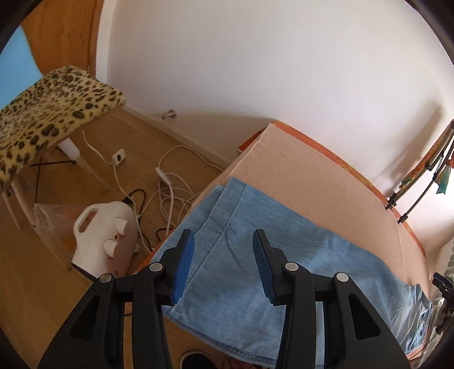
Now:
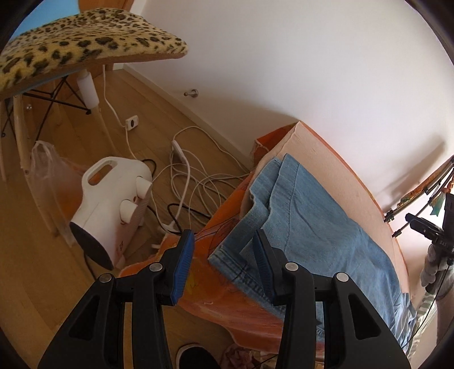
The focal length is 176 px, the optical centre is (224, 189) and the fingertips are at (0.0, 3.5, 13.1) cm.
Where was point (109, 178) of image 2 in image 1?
[93, 224]
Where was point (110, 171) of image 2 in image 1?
[94, 218]
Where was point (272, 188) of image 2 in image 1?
[202, 225]
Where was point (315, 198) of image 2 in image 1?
[263, 220]
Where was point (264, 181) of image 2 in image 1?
[195, 217]
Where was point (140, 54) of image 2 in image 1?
[80, 127]
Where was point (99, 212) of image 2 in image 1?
[89, 253]
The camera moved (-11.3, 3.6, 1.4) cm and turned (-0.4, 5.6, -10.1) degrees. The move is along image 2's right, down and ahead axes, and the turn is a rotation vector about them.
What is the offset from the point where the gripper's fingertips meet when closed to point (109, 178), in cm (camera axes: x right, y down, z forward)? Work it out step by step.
Same point in image 1: (93, 224)
Lens distortion: too large to triangulate
Estimated depth ≈ 23.5 cm
Right of the camera ≈ -18.0 cm
Down from the camera ≈ -1.8 cm
From the fingertips = (right, down, depth) − fingertips = (-18.0, -1.8, 23.5) − (0.0, 3.5, 13.1) = (-18.0, -5.3, 10.4) cm
Is that point where the fingertips would close? no
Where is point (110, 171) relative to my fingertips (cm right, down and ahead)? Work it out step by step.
Same point in image 1: (94, 218)
Lens distortion: too large to triangulate
Estimated depth ≈ 24.3 cm
Right of the camera ≈ -18.5 cm
Down from the camera ≈ -3.0 cm
From the fingertips = (right, down, depth) − fingertips = (-18.5, -3.0, 24.3) − (0.0, 3.5, 13.1) = (-18.5, -6.5, 11.2) cm
Is that point where the fingertips would close? no
